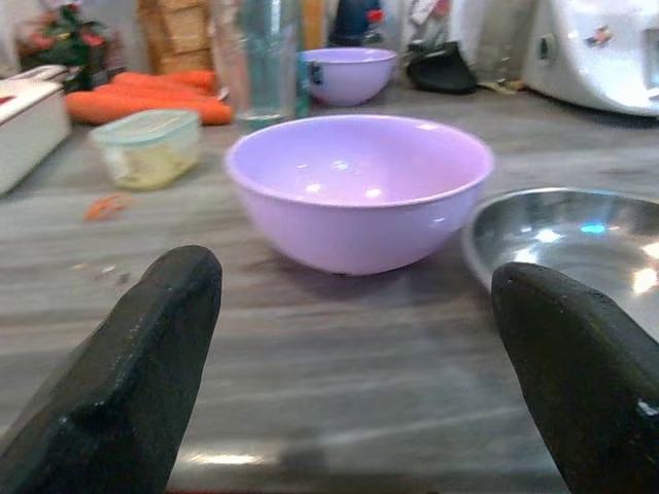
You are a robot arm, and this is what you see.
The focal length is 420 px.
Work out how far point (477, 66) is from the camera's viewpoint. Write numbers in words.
Sixty-one centimetres
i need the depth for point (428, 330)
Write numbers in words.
Nineteen centimetres
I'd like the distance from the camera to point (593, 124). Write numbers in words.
Forty-six centimetres
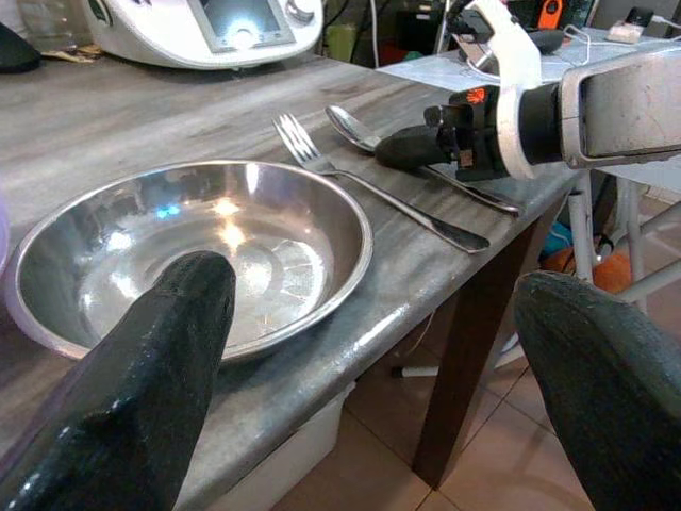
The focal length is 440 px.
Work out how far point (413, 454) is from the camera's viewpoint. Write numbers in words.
Eighty-six centimetres
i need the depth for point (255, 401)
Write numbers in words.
Seventeen centimetres
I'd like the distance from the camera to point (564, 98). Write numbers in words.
Twenty-two centimetres
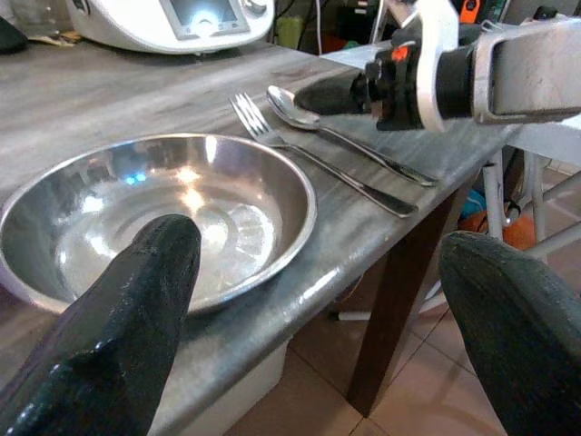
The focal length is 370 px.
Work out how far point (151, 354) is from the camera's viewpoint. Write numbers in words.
Seven centimetres
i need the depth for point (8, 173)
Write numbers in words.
Twenty-five centimetres
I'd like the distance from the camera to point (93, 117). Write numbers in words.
Thirty-four centimetres
